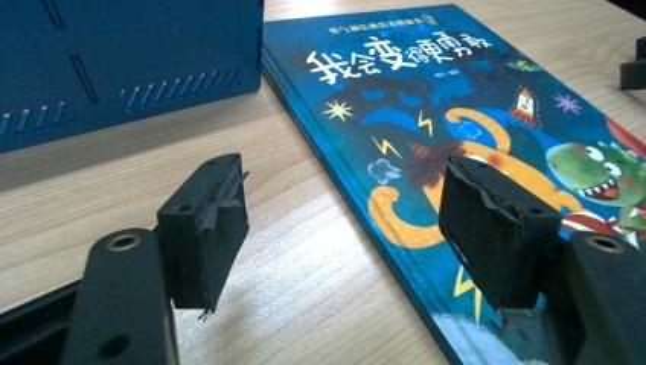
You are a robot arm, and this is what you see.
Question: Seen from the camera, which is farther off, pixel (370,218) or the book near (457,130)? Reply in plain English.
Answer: The book near (457,130) is further away.

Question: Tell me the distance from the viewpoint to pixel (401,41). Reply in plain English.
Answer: It's about 0.281 meters away.

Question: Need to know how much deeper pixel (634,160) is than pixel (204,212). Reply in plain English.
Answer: Around 0.160 meters deeper.

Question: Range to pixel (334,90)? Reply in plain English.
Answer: It's roughly 0.225 meters from the lens.

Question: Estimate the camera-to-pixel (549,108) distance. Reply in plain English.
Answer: Roughly 0.259 meters.

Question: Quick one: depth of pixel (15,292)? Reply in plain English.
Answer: It's about 0.119 meters away.

